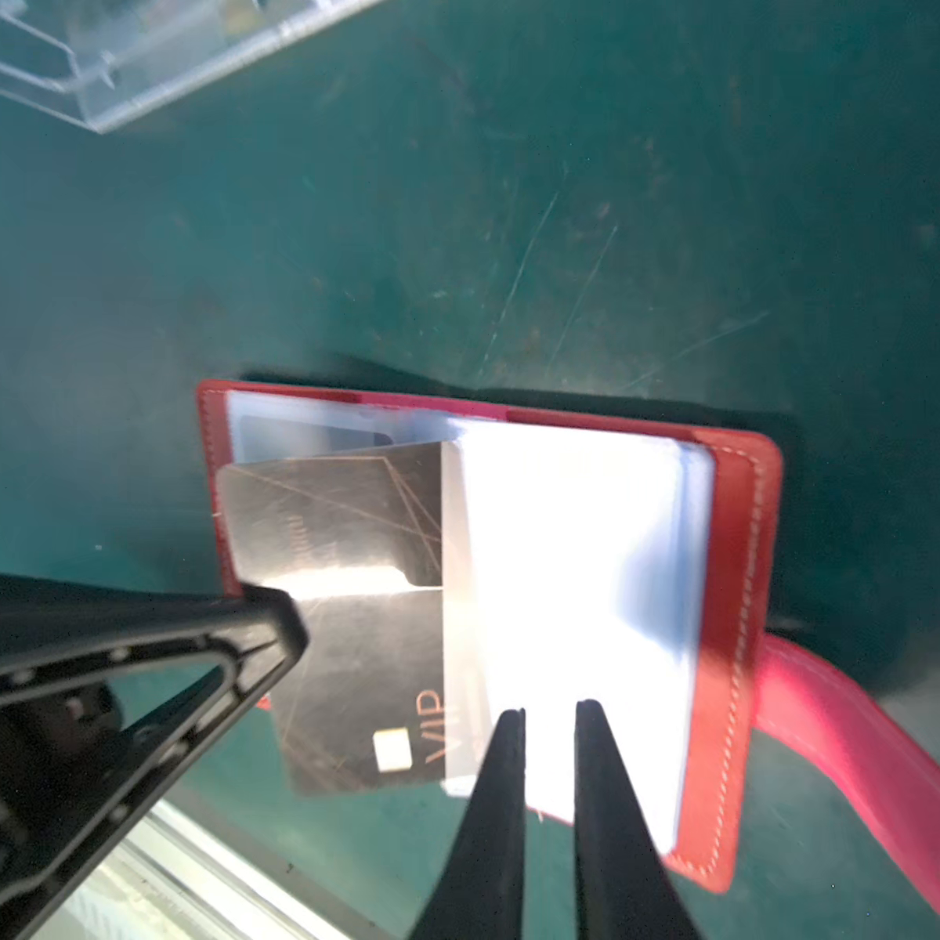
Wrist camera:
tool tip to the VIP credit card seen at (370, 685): 52 millimeters
